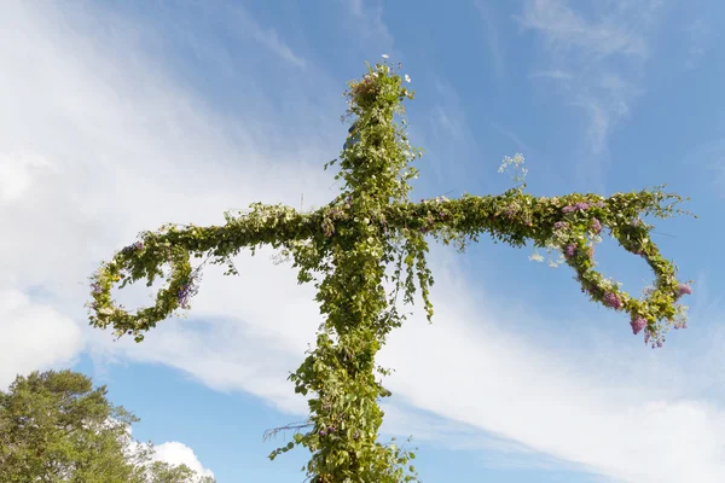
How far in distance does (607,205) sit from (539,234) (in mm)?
739

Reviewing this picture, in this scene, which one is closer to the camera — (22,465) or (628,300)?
(628,300)

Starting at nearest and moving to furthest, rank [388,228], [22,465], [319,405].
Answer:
1. [319,405]
2. [388,228]
3. [22,465]

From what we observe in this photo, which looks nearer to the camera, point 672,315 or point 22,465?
point 672,315

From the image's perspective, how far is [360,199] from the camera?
18.2 feet

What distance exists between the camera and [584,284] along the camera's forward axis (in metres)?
5.16

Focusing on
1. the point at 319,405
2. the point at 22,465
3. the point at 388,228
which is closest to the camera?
the point at 319,405

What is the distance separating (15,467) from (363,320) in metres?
26.1

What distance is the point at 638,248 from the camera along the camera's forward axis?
5.36 metres

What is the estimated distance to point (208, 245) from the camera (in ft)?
20.6

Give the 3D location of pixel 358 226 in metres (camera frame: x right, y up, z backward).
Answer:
(-0.05, 0.16, -5.51)

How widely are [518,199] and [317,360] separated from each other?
2741mm

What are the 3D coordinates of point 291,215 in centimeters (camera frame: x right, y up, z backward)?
(-81, 30, -586)

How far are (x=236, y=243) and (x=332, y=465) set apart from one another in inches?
116

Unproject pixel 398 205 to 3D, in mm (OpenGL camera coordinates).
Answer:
(395, 395, -5652)

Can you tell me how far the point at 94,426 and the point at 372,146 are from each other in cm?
2746

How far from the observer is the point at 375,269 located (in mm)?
5324

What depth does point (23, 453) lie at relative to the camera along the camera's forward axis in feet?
77.4

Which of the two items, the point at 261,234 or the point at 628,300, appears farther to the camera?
the point at 261,234

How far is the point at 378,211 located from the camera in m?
5.52

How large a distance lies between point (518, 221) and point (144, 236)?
4607 mm

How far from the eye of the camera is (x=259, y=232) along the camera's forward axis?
5977mm

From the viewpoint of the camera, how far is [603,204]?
5.31m
